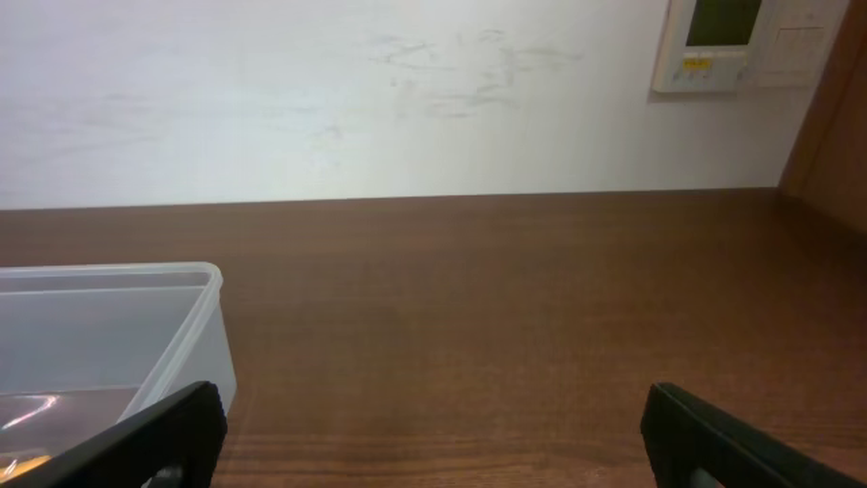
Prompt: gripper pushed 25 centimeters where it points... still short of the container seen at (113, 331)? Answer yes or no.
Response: No.

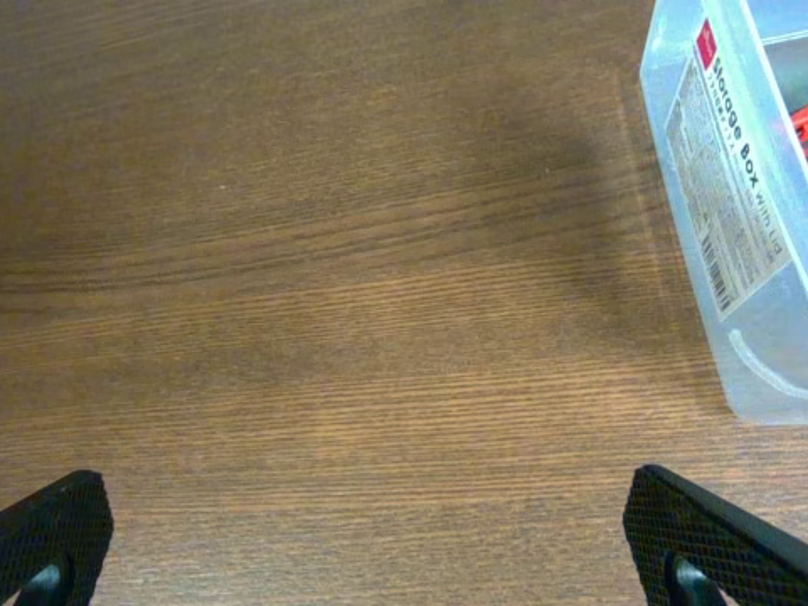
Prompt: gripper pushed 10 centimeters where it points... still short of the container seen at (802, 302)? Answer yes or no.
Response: No.

